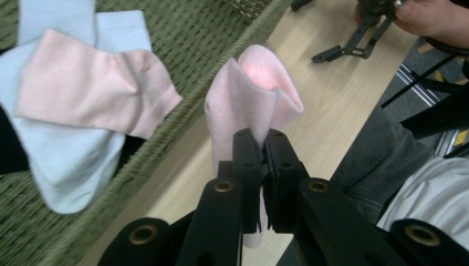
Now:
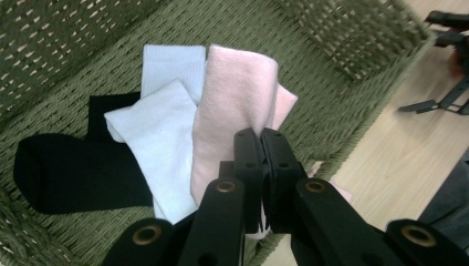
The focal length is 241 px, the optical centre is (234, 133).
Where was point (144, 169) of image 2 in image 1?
[17, 124]
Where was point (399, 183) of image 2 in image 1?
[319, 132]
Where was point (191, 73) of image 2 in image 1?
[78, 25]
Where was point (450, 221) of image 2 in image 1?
[379, 171]
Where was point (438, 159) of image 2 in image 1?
[355, 107]
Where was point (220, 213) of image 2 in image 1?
on the gripper
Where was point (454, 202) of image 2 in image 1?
[381, 153]
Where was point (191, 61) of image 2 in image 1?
[78, 13]
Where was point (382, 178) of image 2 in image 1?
[300, 129]
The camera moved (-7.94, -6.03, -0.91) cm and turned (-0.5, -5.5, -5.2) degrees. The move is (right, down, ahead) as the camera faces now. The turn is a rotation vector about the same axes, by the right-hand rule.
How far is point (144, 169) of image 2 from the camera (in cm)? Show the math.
In image 1: (17, 124)
Lens distortion: small
Corrected for the turn = (17, 124) rotated by (0.5, 5.5, 5.2) degrees = (57, 105)
Shift in x = 57 − 144 = -87 px
Pixels from centre = 57 − 234 = -177 px
Depth = (focal length × move right − pixels from centre × move ahead) / shift = (241 × (-7.94) − (-177) × (-0.91)) / (-87) = (-1913.54 − 161.07) / (-87) = -2074.61 / (-87) = 23.8 cm
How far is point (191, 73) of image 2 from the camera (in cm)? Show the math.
In image 1: (78, 25)
Lens distortion: small
Corrected for the turn = (78, 25) rotated by (0.5, 5.5, 5.2) degrees = (118, 16)
Shift in x = 118 − 191 = -73 px
Pixels from centre = 118 − 234 = -116 px
Depth = (focal length × move right − pixels from centre × move ahead) / shift = (241 × (-7.94) − (-116) × (-0.91)) / (-73) = (-1913.54 − 105.56) / (-73) = -2019.1 / (-73) = 27.7 cm
